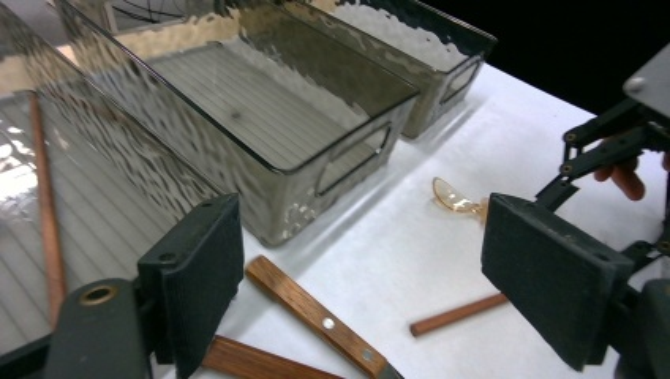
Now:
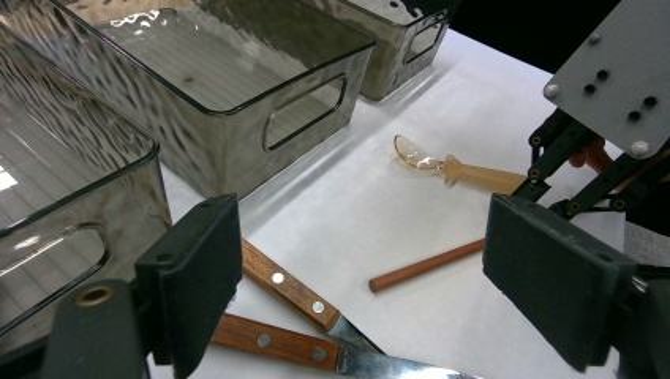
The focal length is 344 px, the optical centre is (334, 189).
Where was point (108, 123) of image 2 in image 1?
[183, 177]
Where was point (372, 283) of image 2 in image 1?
[413, 328]
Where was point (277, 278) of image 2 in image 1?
[328, 324]
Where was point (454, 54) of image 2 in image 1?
[486, 88]
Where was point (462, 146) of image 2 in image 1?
[496, 186]
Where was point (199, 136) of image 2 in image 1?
[261, 187]
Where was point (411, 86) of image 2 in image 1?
[445, 122]
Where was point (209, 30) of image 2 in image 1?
[252, 63]
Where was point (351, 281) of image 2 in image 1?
[394, 326]
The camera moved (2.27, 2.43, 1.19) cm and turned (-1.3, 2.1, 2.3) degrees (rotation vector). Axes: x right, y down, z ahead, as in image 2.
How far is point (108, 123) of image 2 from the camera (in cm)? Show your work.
Match in image 1: (183, 177)
Lens distortion: small
With the camera's turn undone = (183, 177) rotated by (1.3, -2.1, -2.3) degrees = (167, 175)
Shift in x = 167 - 108 = 59 px
Pixels from centre = 167 - 334 = -167 px
Depth = (focal length * move right - pixels from centre * move ahead) / shift = (344 * 2.27 - (-167) * 1.19) / 59 = (780.88 - (-198.73)) / 59 = 979.61 / 59 = 16.6 cm
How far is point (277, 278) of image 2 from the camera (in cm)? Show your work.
Match in image 1: (328, 324)
Lens distortion: small
With the camera's turn undone = (328, 324) rotated by (1.3, -2.1, -2.3) degrees = (321, 316)
Shift in x = 321 - 277 = 44 px
Pixels from centre = 321 - 334 = -13 px
Depth = (focal length * move right - pixels from centre * move ahead) / shift = (344 * 2.27 - (-13) * 1.19) / 44 = (780.88 - (-15.47)) / 44 = 796.35 / 44 = 18.1 cm
